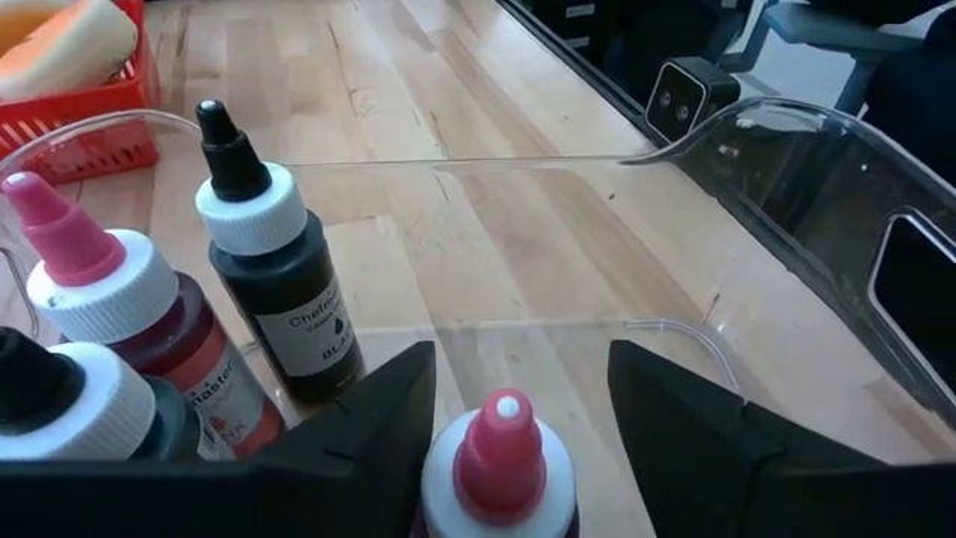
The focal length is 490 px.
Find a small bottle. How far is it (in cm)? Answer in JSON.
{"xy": [499, 470], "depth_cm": 7.2}
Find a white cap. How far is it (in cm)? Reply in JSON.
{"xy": [100, 313], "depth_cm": 9.9}
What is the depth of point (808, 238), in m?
0.248
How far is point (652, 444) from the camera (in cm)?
8.6
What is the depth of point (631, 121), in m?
0.351
